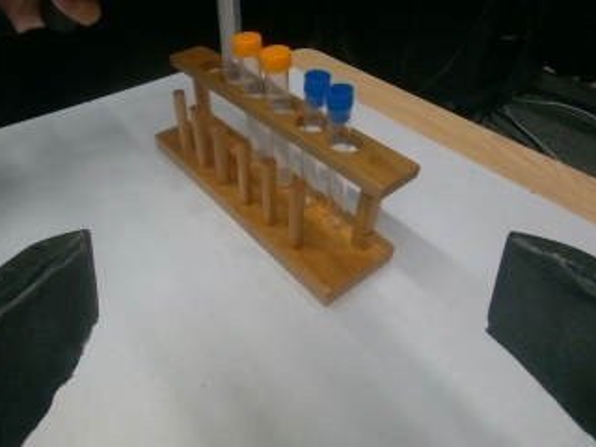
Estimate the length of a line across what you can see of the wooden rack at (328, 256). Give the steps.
True span ≈ 20.9 cm
Edges: (176, 125), (391, 245)
Apparent span = √((391 − 176)² + (245 − 125)²) = 246 px
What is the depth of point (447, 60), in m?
1.384
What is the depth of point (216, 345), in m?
0.253
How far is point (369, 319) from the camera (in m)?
0.263
